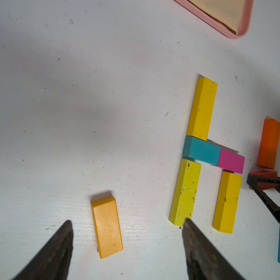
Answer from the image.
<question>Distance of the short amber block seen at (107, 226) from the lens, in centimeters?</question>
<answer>18 centimeters</answer>
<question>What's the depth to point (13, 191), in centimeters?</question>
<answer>16 centimeters</answer>
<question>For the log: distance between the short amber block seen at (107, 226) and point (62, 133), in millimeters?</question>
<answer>115 millimeters</answer>
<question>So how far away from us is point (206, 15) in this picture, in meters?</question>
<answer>0.25 meters</answer>
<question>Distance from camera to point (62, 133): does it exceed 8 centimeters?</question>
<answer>yes</answer>
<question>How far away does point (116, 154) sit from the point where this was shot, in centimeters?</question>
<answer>20 centimeters</answer>
